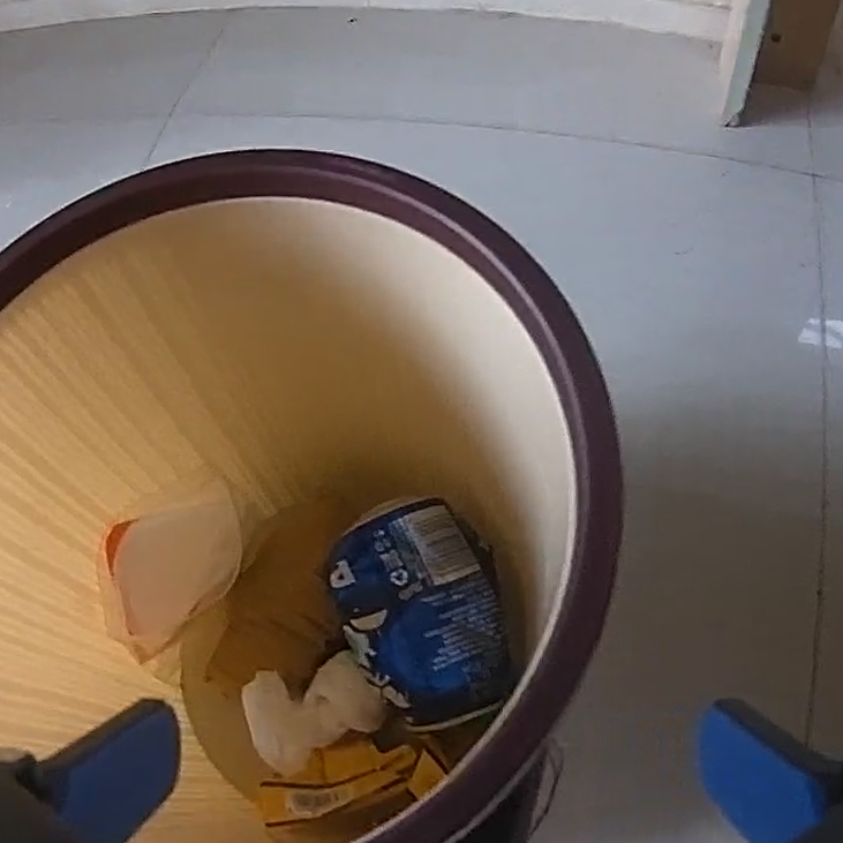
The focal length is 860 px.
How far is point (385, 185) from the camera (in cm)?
26.3
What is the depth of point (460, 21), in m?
0.979
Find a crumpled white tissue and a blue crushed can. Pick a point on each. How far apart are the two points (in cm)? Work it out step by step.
Crumpled white tissue: at (323, 689), depth ≈ 41.1 cm
Blue crushed can: at (424, 610), depth ≈ 39.7 cm
Difference in the image plane ≈ 6.5 cm
Depth difference = 41.1 - 39.7 = 1.4 cm
Total distance = √(difference in the image plane² + depth difference²) = √(6.5² + 1.4²) = 6.6 cm
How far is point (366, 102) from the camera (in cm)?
93.7
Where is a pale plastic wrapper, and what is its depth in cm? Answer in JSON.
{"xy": [171, 564], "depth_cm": 39.8}
